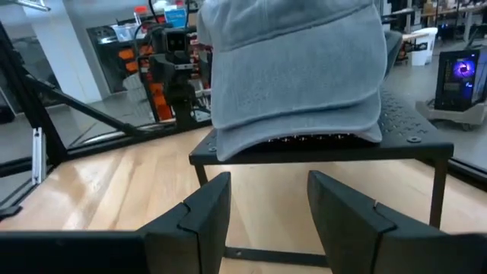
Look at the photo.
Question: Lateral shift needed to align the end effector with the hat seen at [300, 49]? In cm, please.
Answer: My estimate is 3 centimetres right.

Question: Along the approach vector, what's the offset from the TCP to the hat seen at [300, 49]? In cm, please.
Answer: Roughly 10 centimetres ahead of the tips.

